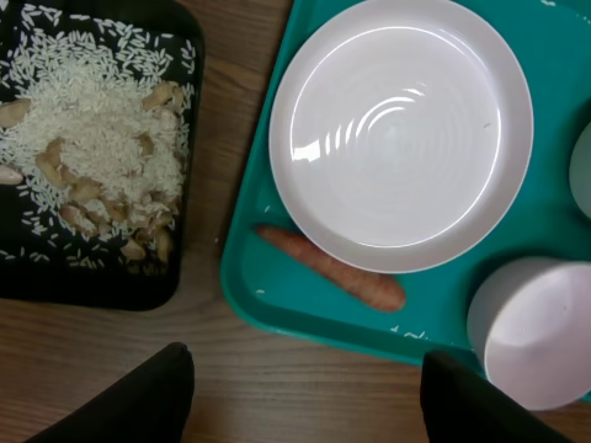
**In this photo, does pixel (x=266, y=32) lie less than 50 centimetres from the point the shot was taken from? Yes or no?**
Yes

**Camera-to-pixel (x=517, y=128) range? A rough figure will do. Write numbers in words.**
Twenty-eight centimetres

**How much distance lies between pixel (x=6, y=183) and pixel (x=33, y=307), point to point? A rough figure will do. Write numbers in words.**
Nine centimetres

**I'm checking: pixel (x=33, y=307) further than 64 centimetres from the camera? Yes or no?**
No

